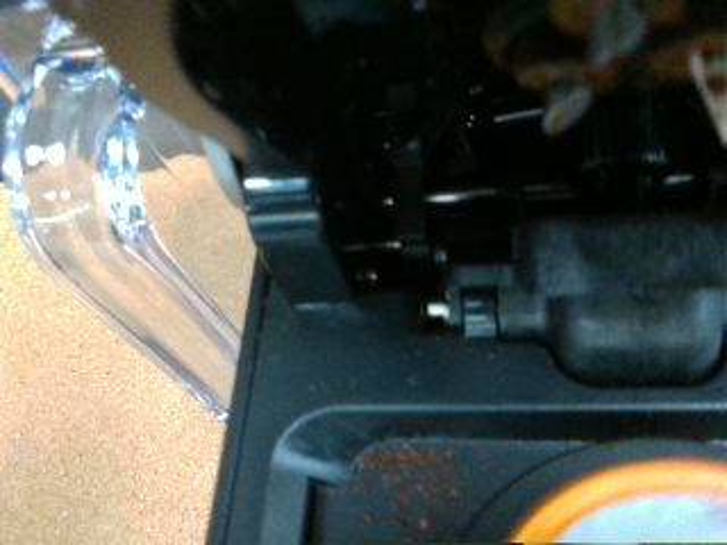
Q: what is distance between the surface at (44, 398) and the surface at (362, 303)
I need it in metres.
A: 0.385 m
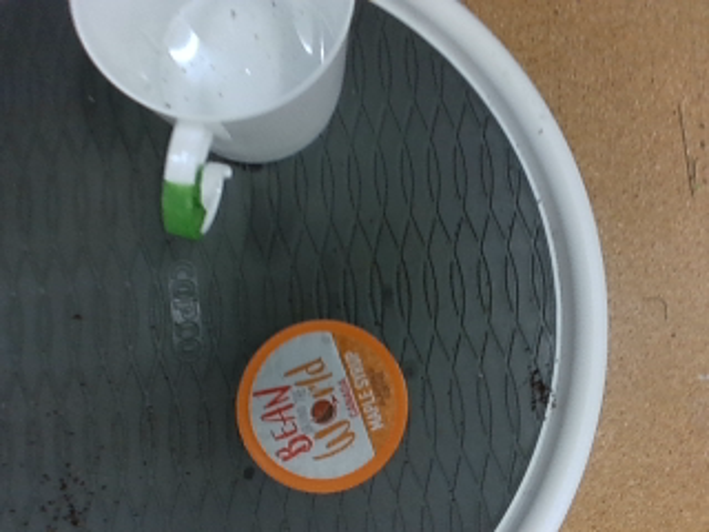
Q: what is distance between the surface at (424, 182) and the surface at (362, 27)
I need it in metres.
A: 0.063 m
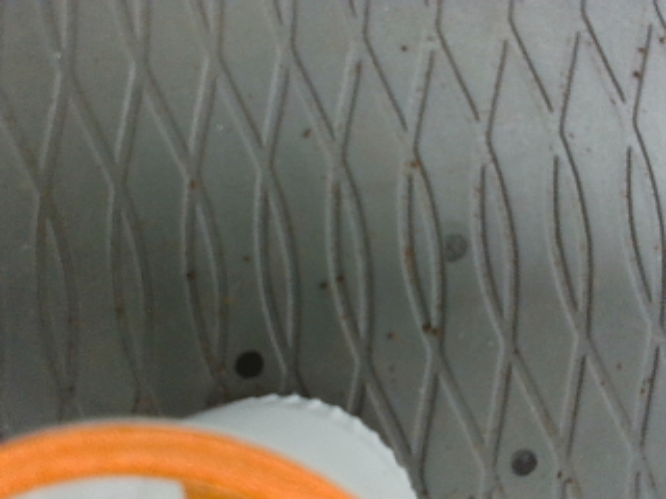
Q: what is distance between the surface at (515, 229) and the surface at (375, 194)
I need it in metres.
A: 0.020 m
